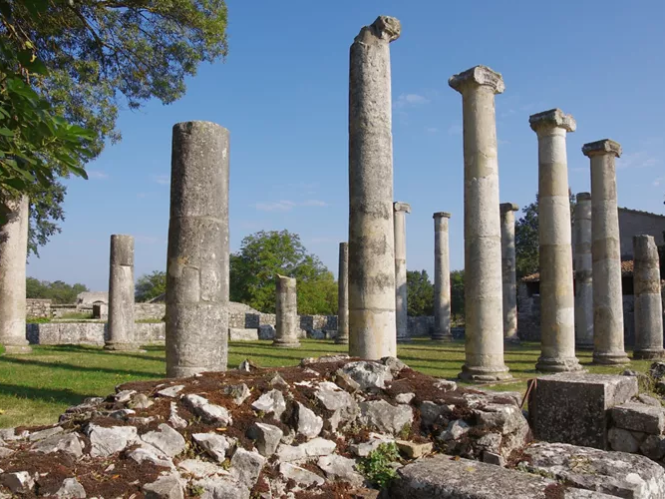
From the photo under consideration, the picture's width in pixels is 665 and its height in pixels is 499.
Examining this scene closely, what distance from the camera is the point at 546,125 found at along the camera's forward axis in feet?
54.0

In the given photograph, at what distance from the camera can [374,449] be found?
18.8 feet

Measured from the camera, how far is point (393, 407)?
6.26 metres

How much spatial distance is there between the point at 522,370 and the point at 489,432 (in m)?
10.8

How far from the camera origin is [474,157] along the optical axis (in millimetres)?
14023

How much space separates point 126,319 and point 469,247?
1232 cm

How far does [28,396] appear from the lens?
9.86 metres

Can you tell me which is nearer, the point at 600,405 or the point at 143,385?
the point at 143,385

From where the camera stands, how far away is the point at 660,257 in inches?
1214

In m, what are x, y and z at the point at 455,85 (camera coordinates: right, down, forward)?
(2.92, -3.90, 14.42)

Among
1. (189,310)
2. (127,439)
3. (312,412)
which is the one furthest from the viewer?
(189,310)

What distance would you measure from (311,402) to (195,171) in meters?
4.33

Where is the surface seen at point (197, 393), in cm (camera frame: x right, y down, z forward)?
(-129, 138, 574)

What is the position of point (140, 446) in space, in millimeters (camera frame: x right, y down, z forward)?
(-1538, 1573, 4797)

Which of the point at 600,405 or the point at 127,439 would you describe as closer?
the point at 127,439

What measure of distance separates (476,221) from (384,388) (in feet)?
26.6

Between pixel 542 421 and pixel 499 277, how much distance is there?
644 centimetres

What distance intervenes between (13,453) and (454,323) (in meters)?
45.2

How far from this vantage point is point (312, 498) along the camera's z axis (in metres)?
4.93

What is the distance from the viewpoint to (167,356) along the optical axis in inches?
346

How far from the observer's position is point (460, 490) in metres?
4.69

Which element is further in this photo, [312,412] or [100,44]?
[100,44]

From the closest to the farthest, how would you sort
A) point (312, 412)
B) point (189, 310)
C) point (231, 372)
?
1. point (312, 412)
2. point (231, 372)
3. point (189, 310)
